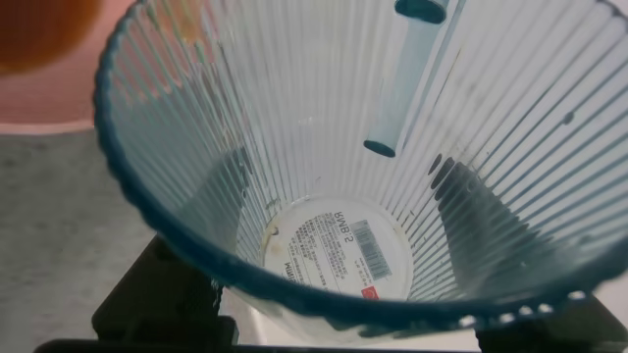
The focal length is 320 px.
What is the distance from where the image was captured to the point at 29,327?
0.529ft

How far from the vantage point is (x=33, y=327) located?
163mm

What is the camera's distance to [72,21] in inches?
4.89

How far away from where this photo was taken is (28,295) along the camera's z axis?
0.158 m

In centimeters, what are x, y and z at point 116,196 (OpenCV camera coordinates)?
(-12.4, 1.1, 20.1)

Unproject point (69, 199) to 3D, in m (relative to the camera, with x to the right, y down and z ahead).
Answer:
(-0.131, 0.011, 0.171)

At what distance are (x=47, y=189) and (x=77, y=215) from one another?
0.023 meters

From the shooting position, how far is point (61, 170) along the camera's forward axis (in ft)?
0.539

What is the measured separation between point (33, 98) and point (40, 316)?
0.130m

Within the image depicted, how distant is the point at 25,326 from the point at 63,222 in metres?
0.053

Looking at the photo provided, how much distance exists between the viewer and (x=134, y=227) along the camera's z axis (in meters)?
0.219

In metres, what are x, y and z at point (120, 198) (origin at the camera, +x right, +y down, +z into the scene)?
(-0.123, 0.012, 0.204)

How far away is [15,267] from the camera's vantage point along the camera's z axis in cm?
15.1

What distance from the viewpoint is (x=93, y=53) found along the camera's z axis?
12.1cm

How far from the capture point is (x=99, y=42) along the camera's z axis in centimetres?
12.3
